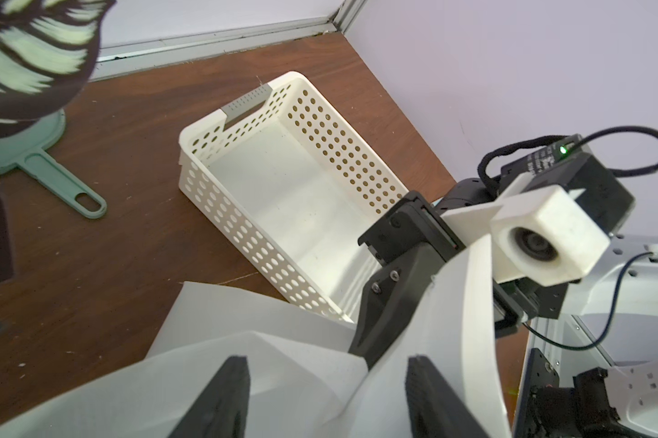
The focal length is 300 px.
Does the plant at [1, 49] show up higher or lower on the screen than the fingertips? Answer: Higher.
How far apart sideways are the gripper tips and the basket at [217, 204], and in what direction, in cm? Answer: Left: 11.5 cm.
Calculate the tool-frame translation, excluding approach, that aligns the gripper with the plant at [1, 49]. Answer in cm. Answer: Left: 11.0 cm, up: 8.2 cm.
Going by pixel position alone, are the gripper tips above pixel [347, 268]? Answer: No.
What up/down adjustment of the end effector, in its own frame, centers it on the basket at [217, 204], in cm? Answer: Down: 6.9 cm.
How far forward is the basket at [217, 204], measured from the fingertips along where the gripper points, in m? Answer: Around 0.215 m.
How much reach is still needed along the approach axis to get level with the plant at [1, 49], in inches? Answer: Around 2.0 in.
